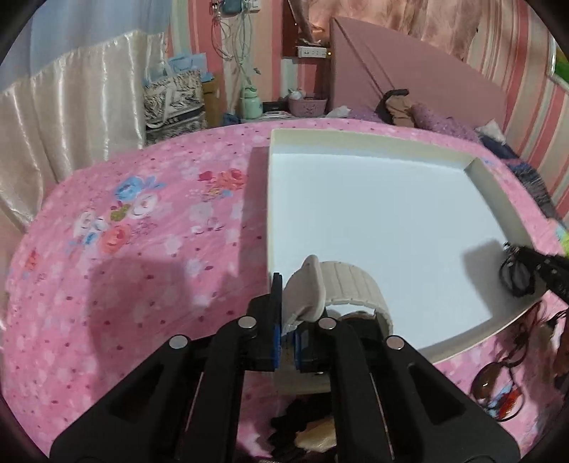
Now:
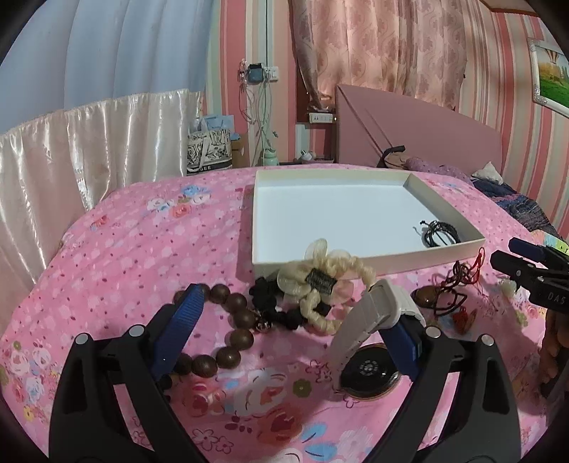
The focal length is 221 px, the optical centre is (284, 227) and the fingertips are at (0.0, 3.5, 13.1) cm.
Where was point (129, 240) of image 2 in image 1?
[58, 311]
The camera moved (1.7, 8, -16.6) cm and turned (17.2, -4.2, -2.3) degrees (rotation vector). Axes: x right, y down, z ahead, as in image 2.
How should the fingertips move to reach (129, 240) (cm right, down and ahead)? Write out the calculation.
Same point in image 1: (58, 311)
Lens distortion: too large to triangulate
Depth ≈ 25.6 cm
Right of the camera ≈ -22.0 cm
Down from the camera ≈ 1.9 cm
Offset = (right, down, depth) - fingertips = (-22.0, 1.9, 25.6) - (0.0, 3.5, 13.1) = (-22.0, -1.6, 12.5) cm
Between the fingers? no
